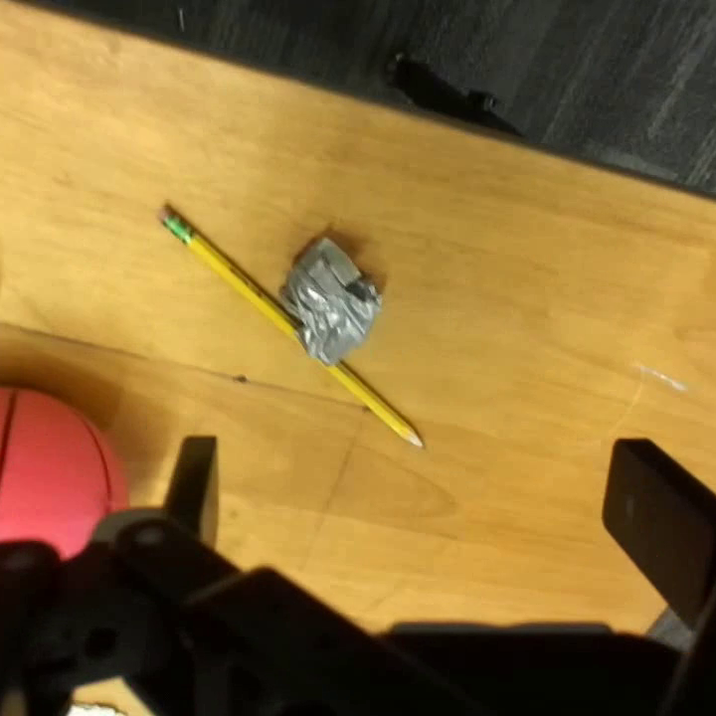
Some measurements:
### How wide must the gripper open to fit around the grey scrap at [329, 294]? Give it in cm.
4.5

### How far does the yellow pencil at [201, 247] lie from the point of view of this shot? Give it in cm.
32.3

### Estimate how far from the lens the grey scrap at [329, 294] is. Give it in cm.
31.9

